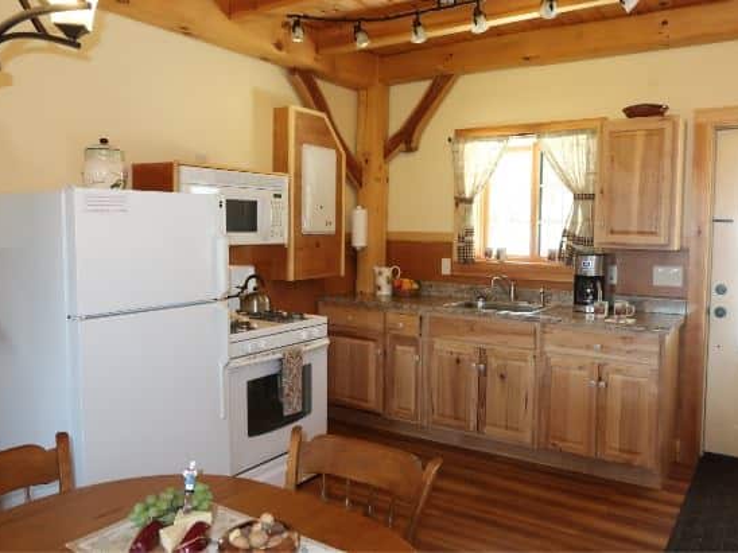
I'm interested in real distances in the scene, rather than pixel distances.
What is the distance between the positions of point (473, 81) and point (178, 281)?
2.90 meters

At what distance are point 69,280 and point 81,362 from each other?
1.01 ft

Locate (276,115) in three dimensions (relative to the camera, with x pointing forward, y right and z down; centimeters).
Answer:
(424, -60, -105)

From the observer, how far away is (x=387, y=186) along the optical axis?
5.19 meters

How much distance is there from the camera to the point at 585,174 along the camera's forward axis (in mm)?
4279

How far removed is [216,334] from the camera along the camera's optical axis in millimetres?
3007

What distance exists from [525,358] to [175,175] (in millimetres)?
2258

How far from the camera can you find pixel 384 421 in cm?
460

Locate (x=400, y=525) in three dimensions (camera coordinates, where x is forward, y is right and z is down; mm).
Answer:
(3119, 151, 1191)

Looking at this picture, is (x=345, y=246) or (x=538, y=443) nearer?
(x=538, y=443)

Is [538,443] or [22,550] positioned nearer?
[22,550]

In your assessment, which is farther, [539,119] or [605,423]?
[539,119]

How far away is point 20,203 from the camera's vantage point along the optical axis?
2558mm

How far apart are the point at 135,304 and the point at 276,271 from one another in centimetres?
161

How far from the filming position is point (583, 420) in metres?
3.75

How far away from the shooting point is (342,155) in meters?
4.58

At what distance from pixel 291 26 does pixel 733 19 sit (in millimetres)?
2546

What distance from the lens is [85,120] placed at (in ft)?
10.5

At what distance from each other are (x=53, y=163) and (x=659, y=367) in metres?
3.25

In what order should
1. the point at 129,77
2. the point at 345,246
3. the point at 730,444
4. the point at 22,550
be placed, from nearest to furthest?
the point at 22,550 < the point at 129,77 < the point at 730,444 < the point at 345,246

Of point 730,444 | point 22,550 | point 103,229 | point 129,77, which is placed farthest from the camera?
point 730,444

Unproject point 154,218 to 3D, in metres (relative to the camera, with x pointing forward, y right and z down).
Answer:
(2.69, -0.89, -0.24)

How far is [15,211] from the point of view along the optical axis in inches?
102
